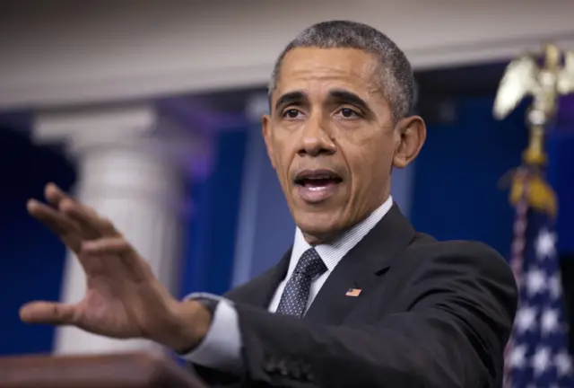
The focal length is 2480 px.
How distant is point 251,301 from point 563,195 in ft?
25.4

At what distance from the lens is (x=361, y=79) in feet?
13.8

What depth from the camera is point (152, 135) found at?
13508 mm

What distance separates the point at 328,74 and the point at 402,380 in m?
1.14

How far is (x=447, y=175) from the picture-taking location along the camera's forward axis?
12.0m

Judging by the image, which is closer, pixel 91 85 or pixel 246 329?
pixel 246 329

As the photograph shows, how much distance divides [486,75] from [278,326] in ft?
30.0

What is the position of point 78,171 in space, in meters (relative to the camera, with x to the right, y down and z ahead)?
(-1.20, -0.13, 14.28)

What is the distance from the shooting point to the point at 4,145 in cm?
1512

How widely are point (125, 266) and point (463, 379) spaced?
0.77m

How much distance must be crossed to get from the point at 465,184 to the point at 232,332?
9061mm

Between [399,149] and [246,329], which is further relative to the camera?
[399,149]

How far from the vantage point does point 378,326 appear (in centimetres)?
326

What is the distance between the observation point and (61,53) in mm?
13789

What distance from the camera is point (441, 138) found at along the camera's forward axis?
12195 mm

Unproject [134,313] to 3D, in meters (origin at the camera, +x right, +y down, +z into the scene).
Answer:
(-0.17, 0.13, 2.73)

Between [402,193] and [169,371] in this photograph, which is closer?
[169,371]

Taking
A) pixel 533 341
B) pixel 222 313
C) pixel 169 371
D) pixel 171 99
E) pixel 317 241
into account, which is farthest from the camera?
pixel 171 99

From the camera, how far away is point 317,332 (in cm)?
310

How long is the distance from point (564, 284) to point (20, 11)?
159 inches

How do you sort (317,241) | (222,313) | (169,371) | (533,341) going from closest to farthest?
(169,371) < (222,313) < (317,241) < (533,341)

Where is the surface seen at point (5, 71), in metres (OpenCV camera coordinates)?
(-1.58, -0.69, 13.99)

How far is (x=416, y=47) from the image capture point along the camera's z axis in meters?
11.9
